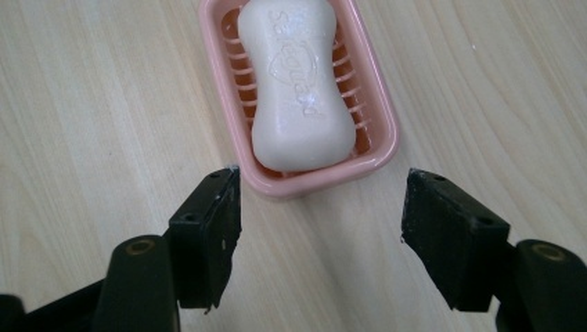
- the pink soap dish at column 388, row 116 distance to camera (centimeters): 15.5
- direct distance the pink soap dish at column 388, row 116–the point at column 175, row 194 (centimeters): 12.9
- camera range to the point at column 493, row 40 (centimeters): 19.8
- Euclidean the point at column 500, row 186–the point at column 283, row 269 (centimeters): 14.3
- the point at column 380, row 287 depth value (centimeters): 17.5
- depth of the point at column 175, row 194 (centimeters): 17.9
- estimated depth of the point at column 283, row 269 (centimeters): 17.4
